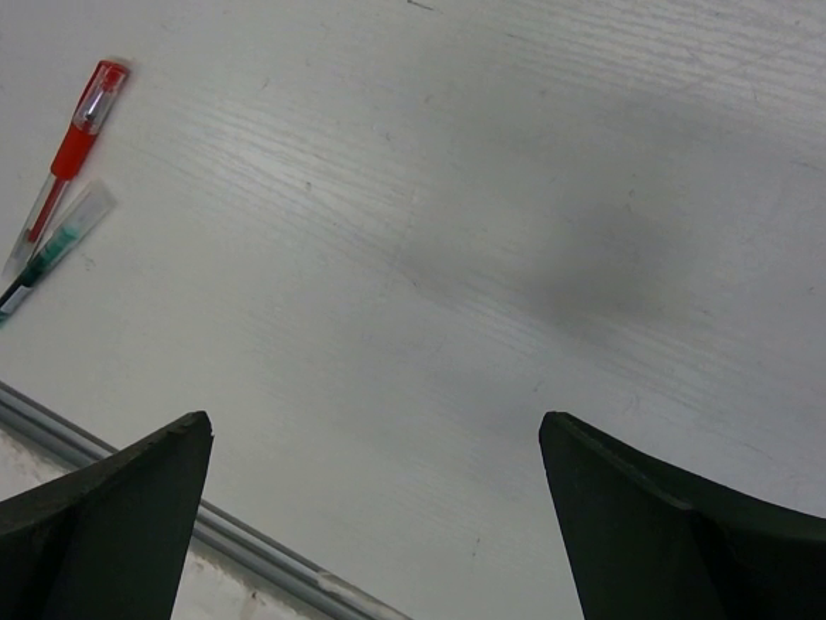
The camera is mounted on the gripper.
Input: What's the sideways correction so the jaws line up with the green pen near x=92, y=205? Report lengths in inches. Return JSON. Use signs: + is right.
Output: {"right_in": -5.3}
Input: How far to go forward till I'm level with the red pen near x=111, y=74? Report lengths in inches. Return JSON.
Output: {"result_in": 6.3}
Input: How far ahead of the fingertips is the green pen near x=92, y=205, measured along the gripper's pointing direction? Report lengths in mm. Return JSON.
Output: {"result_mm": 144}
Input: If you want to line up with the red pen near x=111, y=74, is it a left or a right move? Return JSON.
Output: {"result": "left"}
